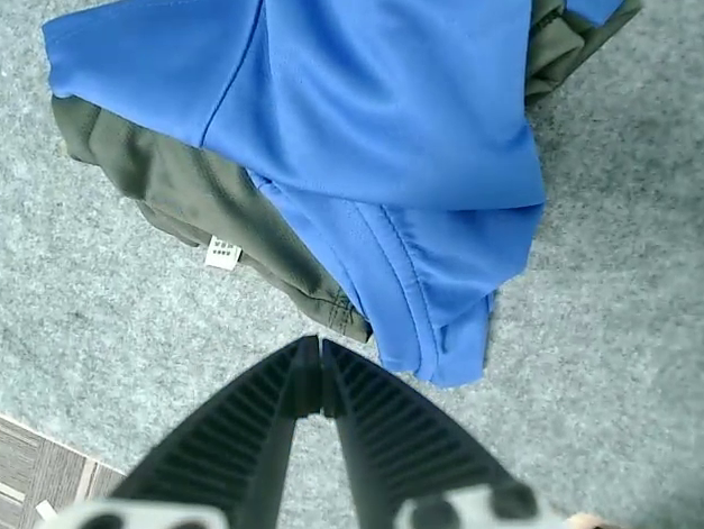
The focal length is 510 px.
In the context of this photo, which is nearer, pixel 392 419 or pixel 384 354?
pixel 392 419

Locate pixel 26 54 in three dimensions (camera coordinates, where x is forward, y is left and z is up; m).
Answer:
(0.249, 0.161, 0.104)

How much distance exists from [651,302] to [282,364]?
18.4cm

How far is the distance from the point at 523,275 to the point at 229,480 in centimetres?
18.0

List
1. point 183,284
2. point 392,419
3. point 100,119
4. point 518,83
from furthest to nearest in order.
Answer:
point 183,284
point 100,119
point 518,83
point 392,419

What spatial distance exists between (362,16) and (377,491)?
12.8 cm

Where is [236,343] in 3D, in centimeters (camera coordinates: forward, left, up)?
(26.1, 6.0, -4.1)

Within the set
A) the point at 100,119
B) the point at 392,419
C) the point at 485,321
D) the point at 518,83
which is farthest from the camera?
the point at 485,321

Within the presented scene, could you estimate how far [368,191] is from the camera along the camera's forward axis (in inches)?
6.66

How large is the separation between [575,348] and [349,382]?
0.160m

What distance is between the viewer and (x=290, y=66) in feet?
0.531

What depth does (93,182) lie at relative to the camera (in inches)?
10.09

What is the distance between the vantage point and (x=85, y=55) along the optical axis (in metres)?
0.186

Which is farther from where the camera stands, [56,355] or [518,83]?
[56,355]

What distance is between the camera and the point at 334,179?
16.9cm

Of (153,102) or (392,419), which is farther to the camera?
(153,102)

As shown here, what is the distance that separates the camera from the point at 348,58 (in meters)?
0.156

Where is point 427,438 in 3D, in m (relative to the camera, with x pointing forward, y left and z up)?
(0.093, -0.014, -0.032)

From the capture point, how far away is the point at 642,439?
0.774 ft

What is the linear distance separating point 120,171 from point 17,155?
0.097 meters

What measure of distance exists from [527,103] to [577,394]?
0.439ft

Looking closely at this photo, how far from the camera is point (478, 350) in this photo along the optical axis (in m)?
0.225

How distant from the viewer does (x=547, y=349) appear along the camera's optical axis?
0.237 metres
